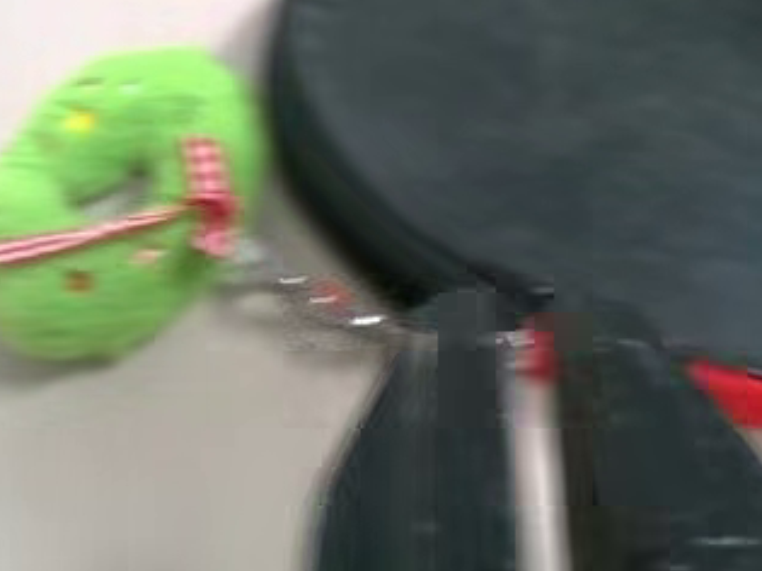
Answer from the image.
Query: I'm wondering whether the small green plush charm at (x=68, y=284) is less wide than 10 cm. Reply YES or NO.
Result: YES
